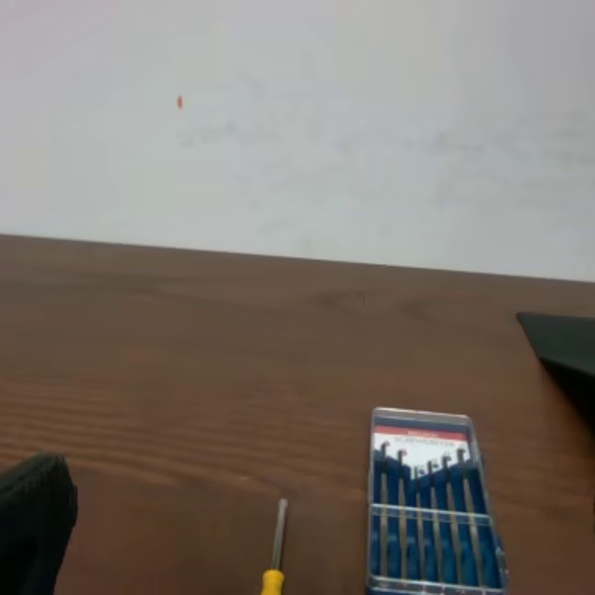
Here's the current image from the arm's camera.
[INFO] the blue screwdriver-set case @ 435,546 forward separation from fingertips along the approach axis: 0.124 meters.
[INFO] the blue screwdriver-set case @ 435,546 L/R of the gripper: Right.
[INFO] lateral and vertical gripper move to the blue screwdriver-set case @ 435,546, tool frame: 0.052 meters right and 0.168 meters down.
